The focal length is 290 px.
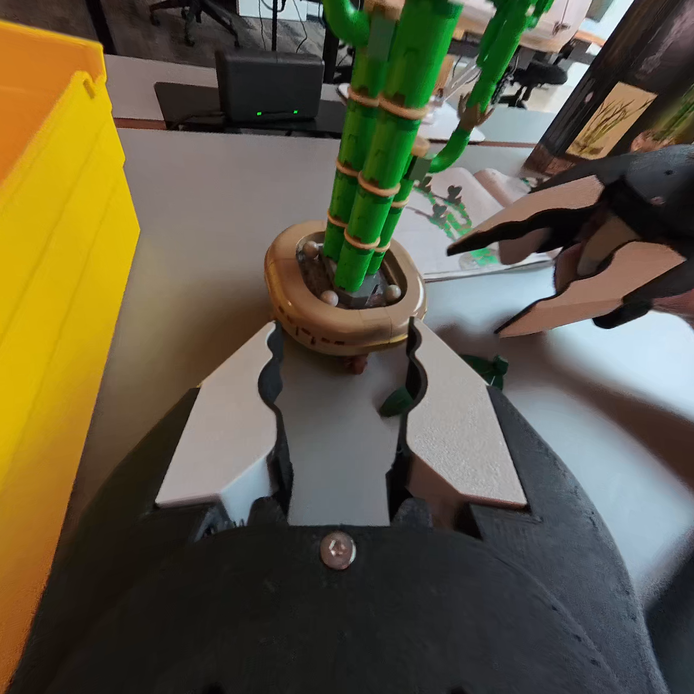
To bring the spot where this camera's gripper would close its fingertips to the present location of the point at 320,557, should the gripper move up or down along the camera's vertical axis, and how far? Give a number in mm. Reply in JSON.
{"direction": "down", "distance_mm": 50}

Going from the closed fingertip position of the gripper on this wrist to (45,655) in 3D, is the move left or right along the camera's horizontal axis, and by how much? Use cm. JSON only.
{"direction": "left", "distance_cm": 4.4}

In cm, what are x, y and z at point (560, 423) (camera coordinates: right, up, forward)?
(15.7, -5.6, 21.4)

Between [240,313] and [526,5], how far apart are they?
0.19 m

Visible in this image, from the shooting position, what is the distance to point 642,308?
18.3 cm

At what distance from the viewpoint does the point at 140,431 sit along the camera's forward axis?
0.493 ft

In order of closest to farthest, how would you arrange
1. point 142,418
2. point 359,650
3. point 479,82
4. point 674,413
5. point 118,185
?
point 359,650 < point 479,82 < point 142,418 < point 118,185 < point 674,413

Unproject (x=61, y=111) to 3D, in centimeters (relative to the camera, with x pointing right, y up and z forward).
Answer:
(-11.0, 9.1, 11.3)

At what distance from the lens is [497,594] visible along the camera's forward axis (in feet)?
0.15

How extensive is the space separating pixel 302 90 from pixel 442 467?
0.45 m

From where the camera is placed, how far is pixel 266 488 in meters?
0.07

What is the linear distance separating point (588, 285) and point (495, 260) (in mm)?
150

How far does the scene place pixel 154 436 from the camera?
75 mm

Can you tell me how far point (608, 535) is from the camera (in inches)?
2.19

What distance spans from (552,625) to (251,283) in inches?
8.72

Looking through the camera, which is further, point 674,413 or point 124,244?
point 674,413

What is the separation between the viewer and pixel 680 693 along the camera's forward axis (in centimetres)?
12.6

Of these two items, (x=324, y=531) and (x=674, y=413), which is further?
(x=674, y=413)

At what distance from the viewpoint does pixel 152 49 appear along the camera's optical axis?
6.756 ft

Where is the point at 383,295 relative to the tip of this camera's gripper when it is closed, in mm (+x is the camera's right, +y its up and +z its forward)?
(22, 15, 16)

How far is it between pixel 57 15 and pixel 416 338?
356.1 cm

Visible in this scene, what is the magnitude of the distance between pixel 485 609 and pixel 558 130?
0.64 metres

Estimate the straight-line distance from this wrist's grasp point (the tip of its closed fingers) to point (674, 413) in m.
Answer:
0.30

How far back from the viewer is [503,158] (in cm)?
47.9

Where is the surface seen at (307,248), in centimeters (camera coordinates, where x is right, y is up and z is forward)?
(-2.3, 5.7, 16.7)

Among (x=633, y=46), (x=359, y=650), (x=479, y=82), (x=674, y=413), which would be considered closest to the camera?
(x=359, y=650)

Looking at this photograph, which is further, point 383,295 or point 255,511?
point 383,295
